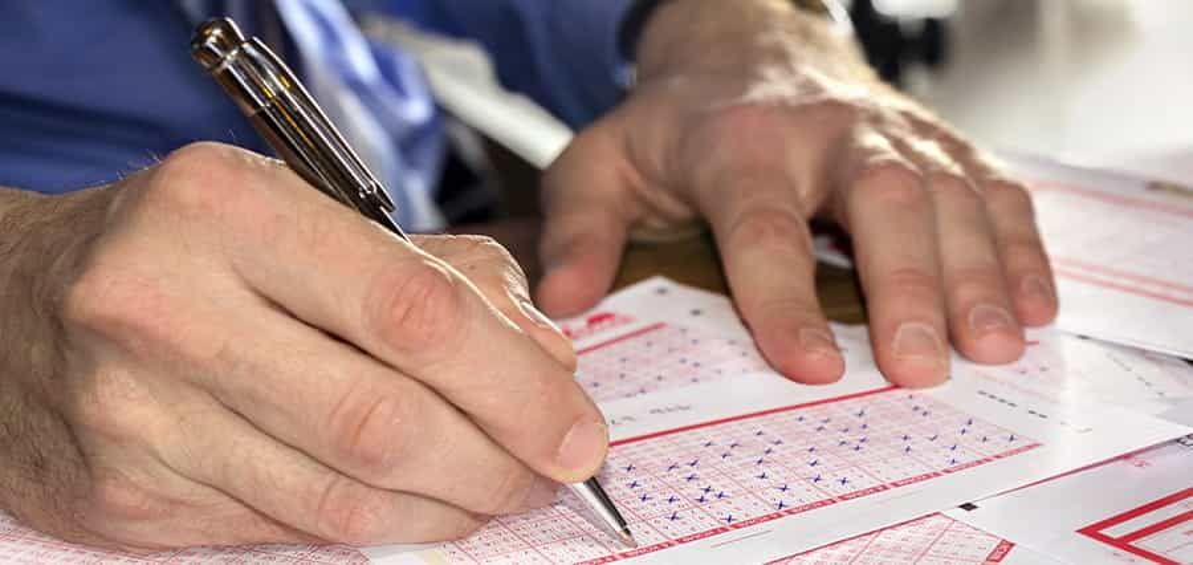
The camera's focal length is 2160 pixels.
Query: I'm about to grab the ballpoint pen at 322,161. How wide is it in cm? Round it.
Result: 1 cm
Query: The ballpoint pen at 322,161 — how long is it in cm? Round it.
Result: 13 cm
